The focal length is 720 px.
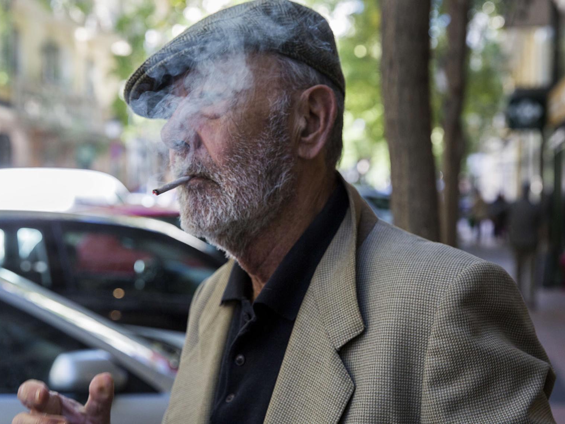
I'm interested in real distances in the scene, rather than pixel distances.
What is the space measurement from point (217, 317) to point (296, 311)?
13.9 inches

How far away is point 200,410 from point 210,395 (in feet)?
0.14

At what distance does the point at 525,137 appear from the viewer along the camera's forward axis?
86.0 feet

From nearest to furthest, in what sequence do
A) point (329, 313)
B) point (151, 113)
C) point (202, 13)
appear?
point (329, 313) < point (151, 113) < point (202, 13)

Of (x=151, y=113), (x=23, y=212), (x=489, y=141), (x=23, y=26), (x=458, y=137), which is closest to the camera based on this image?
(x=151, y=113)

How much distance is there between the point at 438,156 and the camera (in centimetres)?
3677

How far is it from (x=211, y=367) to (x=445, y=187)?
4.37m

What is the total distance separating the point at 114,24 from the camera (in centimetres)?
1739

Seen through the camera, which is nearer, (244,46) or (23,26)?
(244,46)

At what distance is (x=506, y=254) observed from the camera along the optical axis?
59.8ft

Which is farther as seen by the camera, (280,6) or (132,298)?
(132,298)

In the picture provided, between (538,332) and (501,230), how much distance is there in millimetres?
14442

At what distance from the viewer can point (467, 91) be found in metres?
20.5

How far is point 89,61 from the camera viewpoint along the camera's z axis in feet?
108

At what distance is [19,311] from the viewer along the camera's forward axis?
2.94 meters

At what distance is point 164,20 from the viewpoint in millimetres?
9540

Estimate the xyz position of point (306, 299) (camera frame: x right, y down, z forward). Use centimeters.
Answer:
(5, 19, 161)

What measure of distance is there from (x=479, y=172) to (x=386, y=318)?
51.2 m

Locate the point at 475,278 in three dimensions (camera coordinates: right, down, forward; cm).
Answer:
(37, 13, 139)

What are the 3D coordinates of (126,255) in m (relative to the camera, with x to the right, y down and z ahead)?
(-1.05, 0.29, 4.87)

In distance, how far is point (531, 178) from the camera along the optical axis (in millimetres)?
24010

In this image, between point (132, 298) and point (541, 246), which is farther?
point (541, 246)

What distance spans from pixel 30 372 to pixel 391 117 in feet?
6.13
